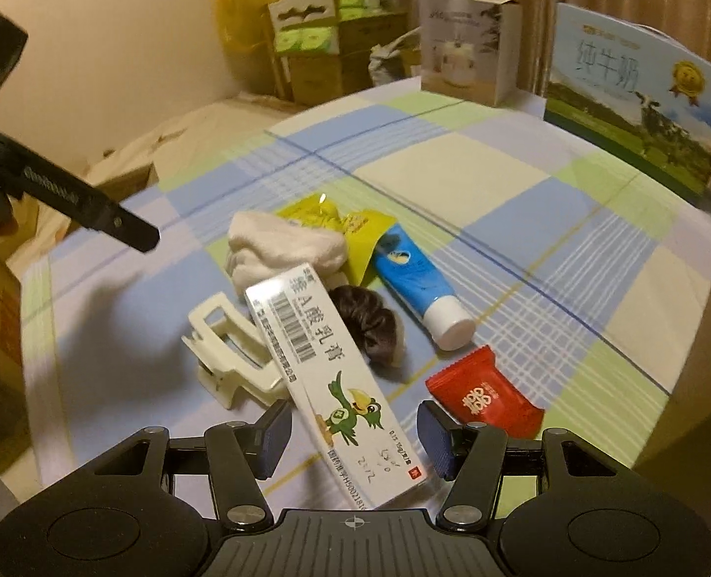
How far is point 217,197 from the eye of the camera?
0.379 metres

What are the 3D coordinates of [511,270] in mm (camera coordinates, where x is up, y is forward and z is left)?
(16, 275, -122)

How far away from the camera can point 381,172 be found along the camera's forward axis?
385 millimetres

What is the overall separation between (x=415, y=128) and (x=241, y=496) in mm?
485

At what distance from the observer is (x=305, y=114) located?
0.524m

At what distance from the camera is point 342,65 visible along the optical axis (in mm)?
1044

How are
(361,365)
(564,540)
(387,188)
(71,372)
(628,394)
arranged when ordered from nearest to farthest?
(564,540) < (361,365) < (628,394) < (71,372) < (387,188)

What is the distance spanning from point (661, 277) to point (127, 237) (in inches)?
16.86

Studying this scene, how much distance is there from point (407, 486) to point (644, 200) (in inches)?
16.91

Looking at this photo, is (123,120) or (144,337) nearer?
(144,337)

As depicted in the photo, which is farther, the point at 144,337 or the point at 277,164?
the point at 277,164

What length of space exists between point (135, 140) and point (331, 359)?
67.68 inches

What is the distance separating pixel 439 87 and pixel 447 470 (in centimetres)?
60.2

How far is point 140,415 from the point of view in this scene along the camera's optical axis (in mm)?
206

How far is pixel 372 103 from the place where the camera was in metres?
0.530

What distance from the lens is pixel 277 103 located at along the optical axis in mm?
1329

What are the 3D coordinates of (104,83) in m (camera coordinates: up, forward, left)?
(0.912, 1.133, 1.060)

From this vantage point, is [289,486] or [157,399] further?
[157,399]

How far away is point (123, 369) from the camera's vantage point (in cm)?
23.2

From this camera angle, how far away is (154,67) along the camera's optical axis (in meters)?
1.240

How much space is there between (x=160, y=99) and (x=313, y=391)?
68.22 inches

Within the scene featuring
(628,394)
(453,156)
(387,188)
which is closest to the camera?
(628,394)

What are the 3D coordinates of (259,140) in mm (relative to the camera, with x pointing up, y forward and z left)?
(208, 475, 132)
